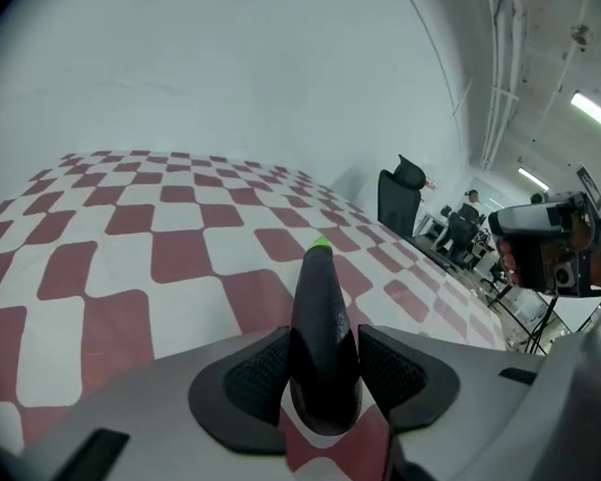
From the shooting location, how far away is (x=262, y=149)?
2.259 ft

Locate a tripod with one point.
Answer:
[547, 313]

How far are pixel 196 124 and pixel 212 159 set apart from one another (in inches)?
5.55

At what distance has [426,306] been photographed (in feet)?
0.776

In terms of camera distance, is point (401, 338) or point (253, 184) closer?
point (401, 338)

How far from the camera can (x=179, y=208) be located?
25.5 cm

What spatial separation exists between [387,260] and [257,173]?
0.503m

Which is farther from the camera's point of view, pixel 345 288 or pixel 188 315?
pixel 345 288

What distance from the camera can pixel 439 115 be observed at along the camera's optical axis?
1.198 m

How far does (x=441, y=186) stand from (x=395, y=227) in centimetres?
268.5

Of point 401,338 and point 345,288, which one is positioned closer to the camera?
point 401,338

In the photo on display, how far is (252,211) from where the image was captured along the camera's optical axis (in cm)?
32.4

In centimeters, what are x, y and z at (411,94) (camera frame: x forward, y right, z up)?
(87.3, 78.7, 111.0)

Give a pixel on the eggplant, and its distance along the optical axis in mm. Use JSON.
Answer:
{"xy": [323, 314], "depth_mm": 110}

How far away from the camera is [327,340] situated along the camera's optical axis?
0.099 metres

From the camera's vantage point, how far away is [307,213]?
408mm

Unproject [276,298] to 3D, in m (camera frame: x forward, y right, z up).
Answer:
(0.178, -0.026, -0.062)

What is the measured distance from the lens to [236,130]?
584 mm

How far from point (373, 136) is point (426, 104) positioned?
0.785 meters
